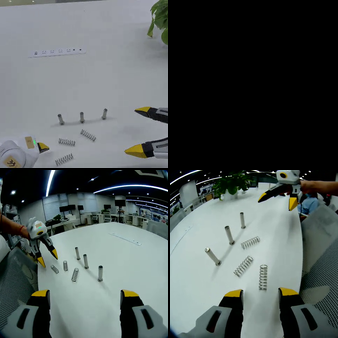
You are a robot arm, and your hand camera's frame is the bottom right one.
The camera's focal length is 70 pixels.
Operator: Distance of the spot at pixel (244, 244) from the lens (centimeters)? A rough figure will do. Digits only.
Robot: 21
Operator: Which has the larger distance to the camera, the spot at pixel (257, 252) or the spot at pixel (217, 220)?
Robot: spot at pixel (217, 220)
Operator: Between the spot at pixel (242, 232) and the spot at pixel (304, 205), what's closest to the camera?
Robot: spot at pixel (242, 232)
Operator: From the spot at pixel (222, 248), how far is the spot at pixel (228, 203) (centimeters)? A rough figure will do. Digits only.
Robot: 47
